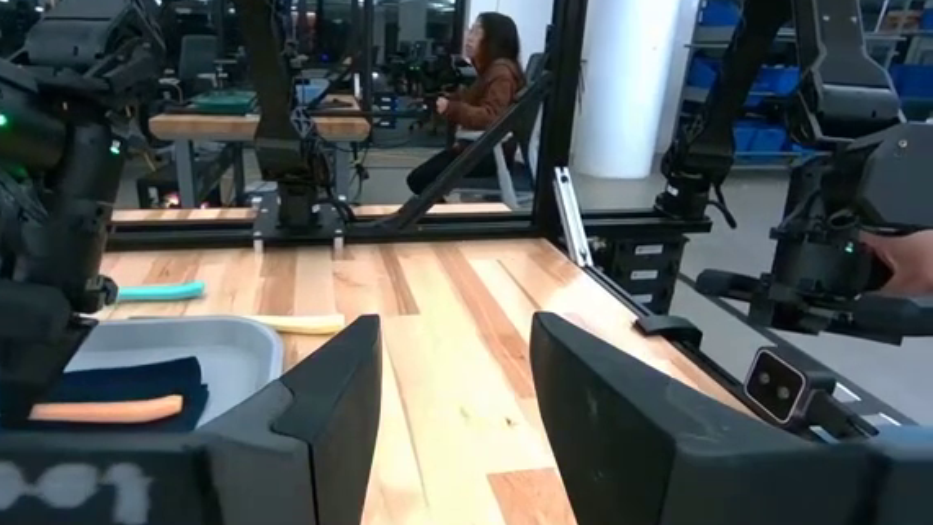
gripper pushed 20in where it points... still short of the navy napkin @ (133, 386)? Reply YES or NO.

NO

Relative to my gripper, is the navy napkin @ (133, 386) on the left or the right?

left

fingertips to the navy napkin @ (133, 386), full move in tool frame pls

left by 9.1in, then down by 7.4in, then forward by 9.9in

